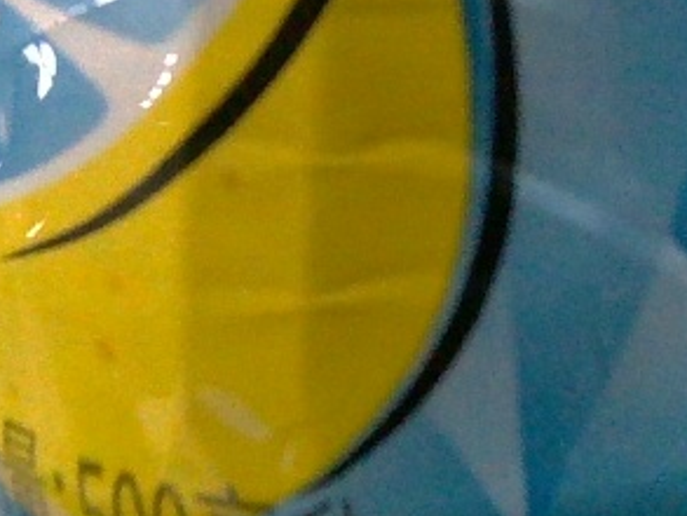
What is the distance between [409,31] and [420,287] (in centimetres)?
1.8

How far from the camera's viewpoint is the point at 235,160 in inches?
2.57

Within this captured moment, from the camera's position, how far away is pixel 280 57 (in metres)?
0.07

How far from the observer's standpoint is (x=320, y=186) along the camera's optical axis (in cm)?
6.5

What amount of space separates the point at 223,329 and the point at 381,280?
0.038 ft

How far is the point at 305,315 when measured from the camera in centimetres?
6.5

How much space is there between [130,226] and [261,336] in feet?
0.04

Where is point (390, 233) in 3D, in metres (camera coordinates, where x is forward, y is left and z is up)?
(0.066, -0.003, 0.002)

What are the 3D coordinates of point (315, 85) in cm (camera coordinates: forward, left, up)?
(6.4, 0.2, 1.2)

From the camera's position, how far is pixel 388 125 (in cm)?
6.5

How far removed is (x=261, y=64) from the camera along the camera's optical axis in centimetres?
6.5

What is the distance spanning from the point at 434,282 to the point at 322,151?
1.2 centimetres

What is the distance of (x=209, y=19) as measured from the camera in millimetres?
64

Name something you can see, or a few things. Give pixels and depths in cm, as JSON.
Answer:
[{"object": "drink", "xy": [397, 153], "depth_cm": 6.5}]

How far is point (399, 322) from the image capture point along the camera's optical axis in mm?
66
